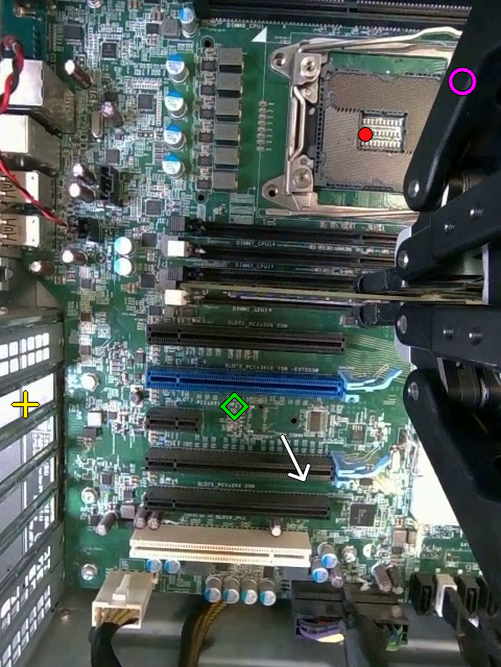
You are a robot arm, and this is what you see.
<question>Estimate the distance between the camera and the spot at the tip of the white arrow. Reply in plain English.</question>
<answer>The camera's distance to the spot at the tip of the white arrow comes out to 19.8 cm.</answer>
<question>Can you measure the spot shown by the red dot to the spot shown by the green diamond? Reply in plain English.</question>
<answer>The spot shown by the red dot and the spot shown by the green diamond are 13.8 cm apart.</answer>
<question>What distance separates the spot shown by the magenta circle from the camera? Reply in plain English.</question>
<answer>In camera coordinates, the spot shown by the magenta circle has a depth of 8.0 cm.</answer>
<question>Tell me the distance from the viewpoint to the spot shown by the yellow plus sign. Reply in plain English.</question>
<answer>The spot shown by the yellow plus sign appears at a camera distance of 16.8 cm.</answer>
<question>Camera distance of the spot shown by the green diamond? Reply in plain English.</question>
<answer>The spot shown by the green diamond is at a depth of 19.9 cm.</answer>
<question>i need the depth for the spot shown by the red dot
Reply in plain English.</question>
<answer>Relative to the camera, the spot shown by the red dot sits at a depth of 18.1 cm.</answer>
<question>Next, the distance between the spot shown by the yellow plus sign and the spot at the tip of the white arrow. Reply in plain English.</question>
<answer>The distance from the spot shown by the yellow plus sign to the spot at the tip of the white arrow is 12.8 cm.</answer>
